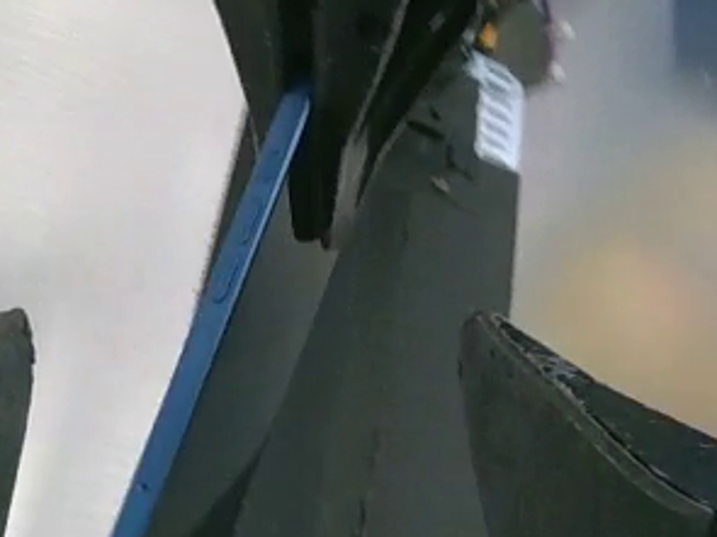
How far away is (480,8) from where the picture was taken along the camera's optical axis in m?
0.250

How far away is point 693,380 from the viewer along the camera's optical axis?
1.896 ft

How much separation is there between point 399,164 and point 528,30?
15.7cm

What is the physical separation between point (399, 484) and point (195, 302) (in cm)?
12.9

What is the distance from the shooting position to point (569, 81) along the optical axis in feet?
2.033

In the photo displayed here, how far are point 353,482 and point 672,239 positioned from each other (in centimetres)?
28.1

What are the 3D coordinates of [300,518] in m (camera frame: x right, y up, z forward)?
(-0.027, -0.111, 0.429)

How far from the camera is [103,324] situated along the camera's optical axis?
41.7 cm

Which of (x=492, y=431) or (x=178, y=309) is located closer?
(x=492, y=431)

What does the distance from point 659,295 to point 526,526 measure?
496 millimetres

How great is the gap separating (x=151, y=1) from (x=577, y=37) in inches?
11.54

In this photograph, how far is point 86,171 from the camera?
43.8 centimetres

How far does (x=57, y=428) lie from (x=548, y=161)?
0.334 metres

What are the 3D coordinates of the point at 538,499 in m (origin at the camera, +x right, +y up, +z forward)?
(0.020, -0.027, 0.114)

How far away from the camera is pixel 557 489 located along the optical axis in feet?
0.351

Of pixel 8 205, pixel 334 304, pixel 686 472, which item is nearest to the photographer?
pixel 686 472

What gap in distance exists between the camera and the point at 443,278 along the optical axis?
0.513 meters

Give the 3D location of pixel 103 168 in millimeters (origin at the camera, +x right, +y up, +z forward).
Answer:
(-122, 47, 443)

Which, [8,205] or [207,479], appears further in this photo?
[8,205]

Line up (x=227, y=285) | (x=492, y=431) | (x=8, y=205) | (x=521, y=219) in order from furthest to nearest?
(x=521, y=219) → (x=8, y=205) → (x=227, y=285) → (x=492, y=431)

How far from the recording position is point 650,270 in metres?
0.593

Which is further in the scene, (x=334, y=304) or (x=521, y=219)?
(x=521, y=219)

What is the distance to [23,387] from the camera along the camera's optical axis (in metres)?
0.143
